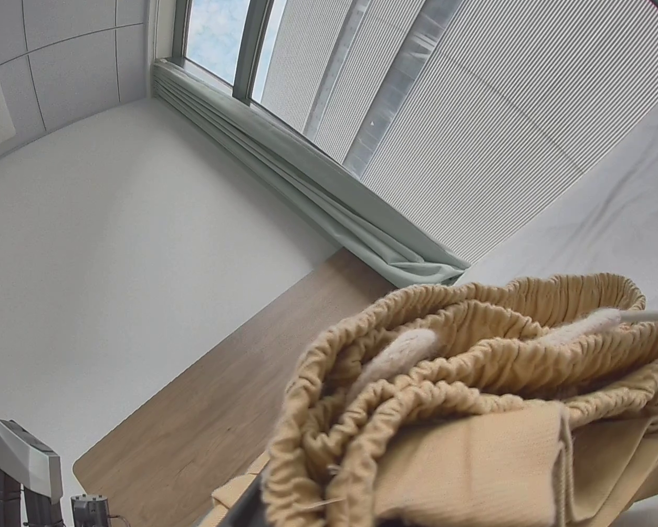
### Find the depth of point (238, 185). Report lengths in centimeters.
That's 150.2 cm.

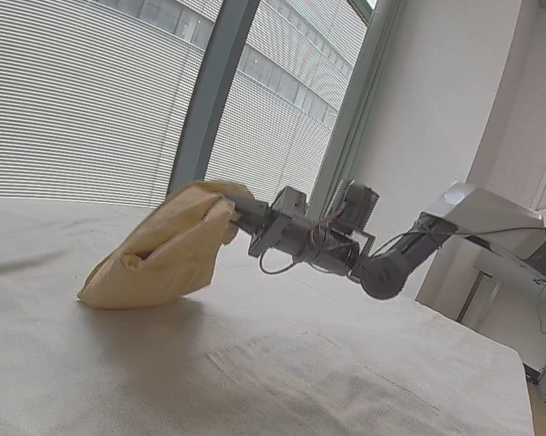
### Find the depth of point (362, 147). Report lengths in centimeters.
That's 228.0 cm.

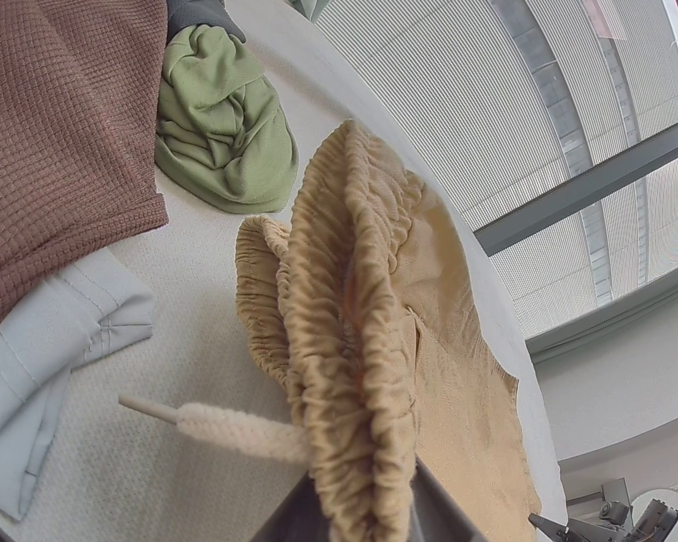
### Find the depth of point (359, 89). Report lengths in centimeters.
That's 67.5 cm.

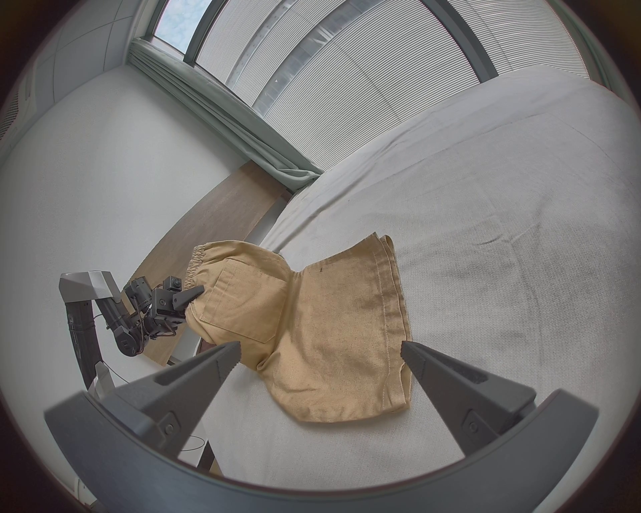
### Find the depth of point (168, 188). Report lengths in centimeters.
That's 83.5 cm.

